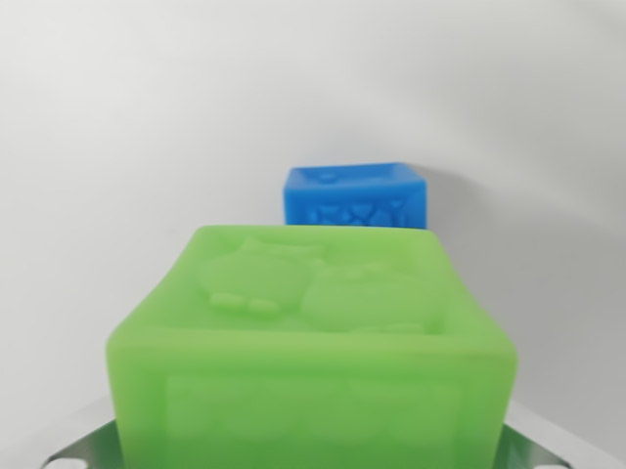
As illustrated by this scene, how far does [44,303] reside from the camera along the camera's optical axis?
0.826 feet

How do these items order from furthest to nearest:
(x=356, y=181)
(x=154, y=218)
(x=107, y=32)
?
(x=154, y=218)
(x=107, y=32)
(x=356, y=181)

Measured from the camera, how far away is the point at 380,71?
221 millimetres

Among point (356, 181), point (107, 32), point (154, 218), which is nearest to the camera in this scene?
point (356, 181)

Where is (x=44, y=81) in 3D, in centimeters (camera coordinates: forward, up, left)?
(22.3, 6.9, 12.3)

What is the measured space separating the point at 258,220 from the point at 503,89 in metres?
0.13

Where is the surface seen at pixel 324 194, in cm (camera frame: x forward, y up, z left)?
(18.5, 1.5, -0.1)

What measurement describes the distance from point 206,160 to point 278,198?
0.123 feet

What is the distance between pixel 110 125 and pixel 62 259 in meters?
0.07

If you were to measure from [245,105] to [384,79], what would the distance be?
64 millimetres

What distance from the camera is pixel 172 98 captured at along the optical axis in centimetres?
22.4

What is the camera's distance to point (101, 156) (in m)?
0.23

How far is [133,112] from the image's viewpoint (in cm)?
22.6

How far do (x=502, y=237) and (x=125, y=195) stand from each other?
182 mm

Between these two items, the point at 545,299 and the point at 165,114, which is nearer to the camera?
the point at 165,114

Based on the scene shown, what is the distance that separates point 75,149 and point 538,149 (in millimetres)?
214

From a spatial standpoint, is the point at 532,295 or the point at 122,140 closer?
the point at 122,140

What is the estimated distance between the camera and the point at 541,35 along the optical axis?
21.7 cm

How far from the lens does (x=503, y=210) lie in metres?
0.24

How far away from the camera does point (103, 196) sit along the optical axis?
237 mm

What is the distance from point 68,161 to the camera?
0.23 metres

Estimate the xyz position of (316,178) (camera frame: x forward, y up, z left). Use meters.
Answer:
(0.204, 0.024, 0.002)
